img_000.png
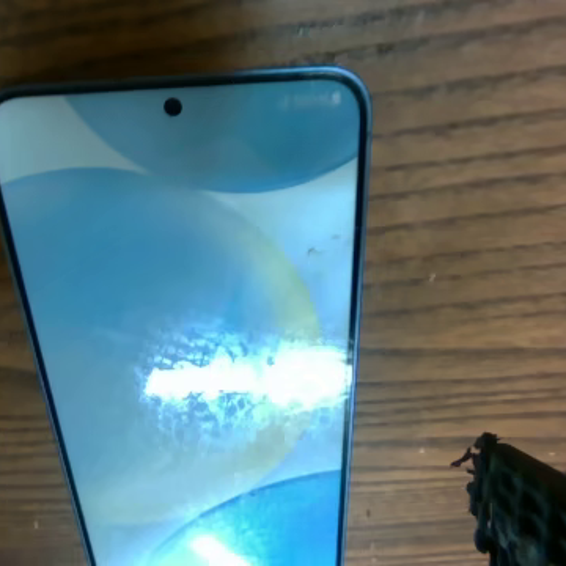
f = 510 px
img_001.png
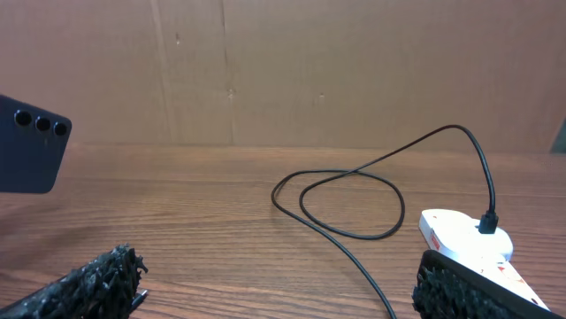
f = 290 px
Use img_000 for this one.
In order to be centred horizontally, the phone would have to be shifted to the right.
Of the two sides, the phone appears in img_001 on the left.
